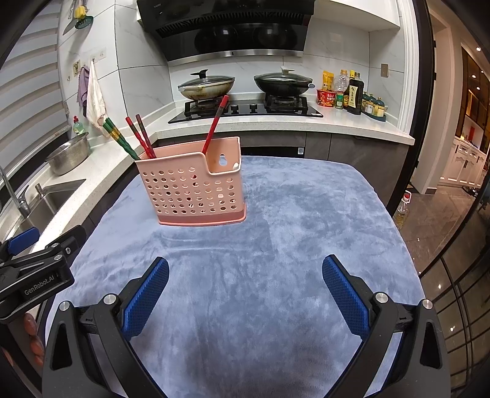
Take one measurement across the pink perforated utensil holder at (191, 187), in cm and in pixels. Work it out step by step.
Real size: about 15.8 cm
Edge pixels: (186, 142), (194, 225)
Size in the image = sqrt((194 - 186)^2 + (225 - 142)^2) = 83 px
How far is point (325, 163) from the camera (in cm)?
51.8
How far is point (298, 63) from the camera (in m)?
0.97
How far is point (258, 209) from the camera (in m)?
0.37
